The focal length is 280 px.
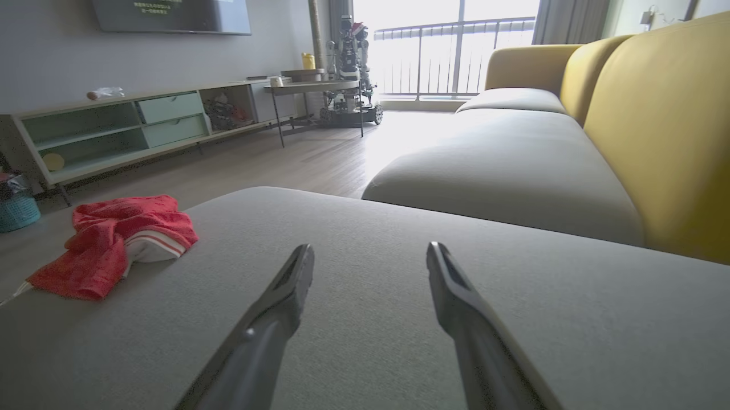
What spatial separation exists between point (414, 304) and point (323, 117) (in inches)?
123.39

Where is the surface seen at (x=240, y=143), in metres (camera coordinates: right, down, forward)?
(-1.151, -0.778, 2.584)

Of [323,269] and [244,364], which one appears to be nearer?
[244,364]

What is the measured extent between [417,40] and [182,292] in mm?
4197

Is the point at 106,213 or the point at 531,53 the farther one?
the point at 531,53

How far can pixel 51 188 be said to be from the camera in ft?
5.526

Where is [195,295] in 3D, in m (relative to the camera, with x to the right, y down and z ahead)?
(-0.182, 0.072, 0.298)

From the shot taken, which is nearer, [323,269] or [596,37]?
[323,269]

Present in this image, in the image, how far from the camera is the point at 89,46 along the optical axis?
168.8 cm

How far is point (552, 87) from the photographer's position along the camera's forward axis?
7.265 feet

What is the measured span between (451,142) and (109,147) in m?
2.275

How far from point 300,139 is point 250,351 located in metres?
2.777

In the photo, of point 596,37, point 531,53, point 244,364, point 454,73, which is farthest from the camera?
point 454,73

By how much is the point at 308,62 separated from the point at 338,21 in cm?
114.6

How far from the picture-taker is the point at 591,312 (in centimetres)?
24.4

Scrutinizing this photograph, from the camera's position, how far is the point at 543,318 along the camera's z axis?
0.789 ft

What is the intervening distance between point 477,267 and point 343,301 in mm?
150

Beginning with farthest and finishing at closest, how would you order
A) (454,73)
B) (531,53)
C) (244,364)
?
(454,73) > (531,53) > (244,364)

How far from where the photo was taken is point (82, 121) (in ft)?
5.452

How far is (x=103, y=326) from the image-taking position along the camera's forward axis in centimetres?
27.4

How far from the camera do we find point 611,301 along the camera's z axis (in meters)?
0.254

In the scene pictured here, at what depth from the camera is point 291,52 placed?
3.204 m

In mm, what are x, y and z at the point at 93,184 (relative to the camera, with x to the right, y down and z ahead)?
(-1838, -296, 1832)
